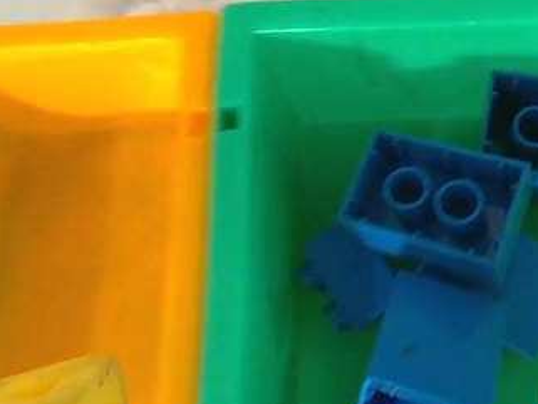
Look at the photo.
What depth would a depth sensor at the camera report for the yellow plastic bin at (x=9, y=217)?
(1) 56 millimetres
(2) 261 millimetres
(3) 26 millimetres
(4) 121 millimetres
(2) 261 millimetres
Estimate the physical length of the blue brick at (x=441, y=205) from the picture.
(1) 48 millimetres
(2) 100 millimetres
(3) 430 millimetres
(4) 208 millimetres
(1) 48 millimetres
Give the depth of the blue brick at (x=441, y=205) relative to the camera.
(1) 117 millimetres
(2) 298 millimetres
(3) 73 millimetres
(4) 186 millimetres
(4) 186 millimetres
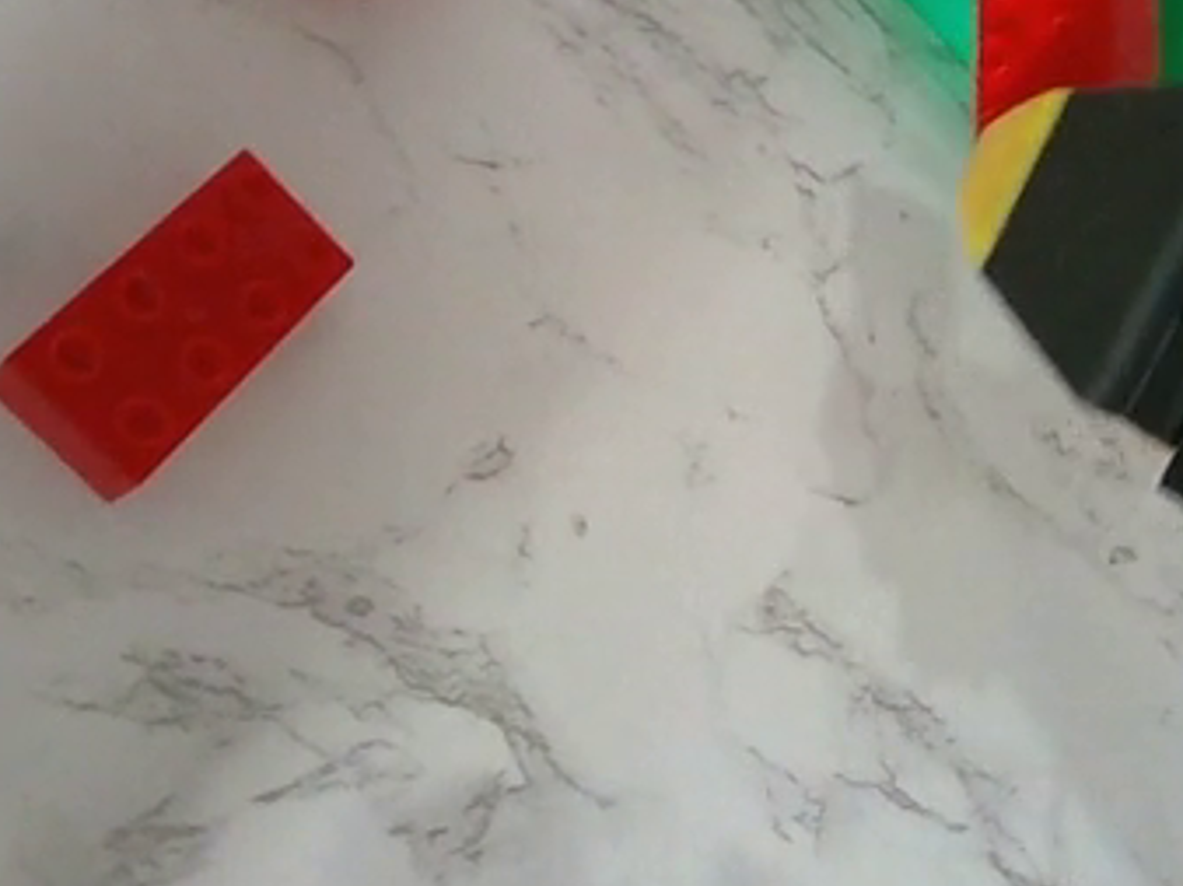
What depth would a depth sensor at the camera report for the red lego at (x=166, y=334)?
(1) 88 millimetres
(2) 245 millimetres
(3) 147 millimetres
(2) 245 millimetres
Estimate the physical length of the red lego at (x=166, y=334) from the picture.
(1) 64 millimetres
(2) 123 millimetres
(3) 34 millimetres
(1) 64 millimetres
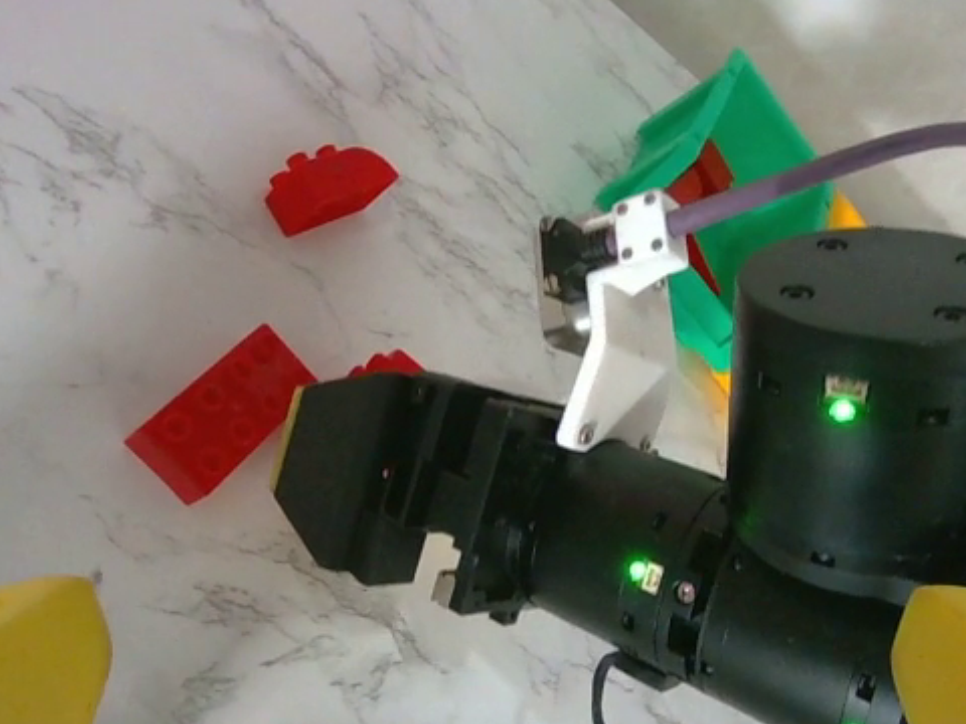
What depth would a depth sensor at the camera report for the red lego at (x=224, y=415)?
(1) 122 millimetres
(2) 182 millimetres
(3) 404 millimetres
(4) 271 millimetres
(4) 271 millimetres
